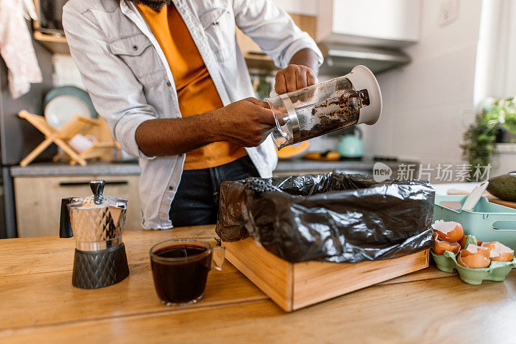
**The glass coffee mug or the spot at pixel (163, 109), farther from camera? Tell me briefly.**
The spot at pixel (163, 109).

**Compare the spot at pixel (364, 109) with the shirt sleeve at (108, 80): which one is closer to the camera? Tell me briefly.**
The spot at pixel (364, 109) sits closer.

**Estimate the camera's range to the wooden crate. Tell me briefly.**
Roughly 51.4 centimeters.

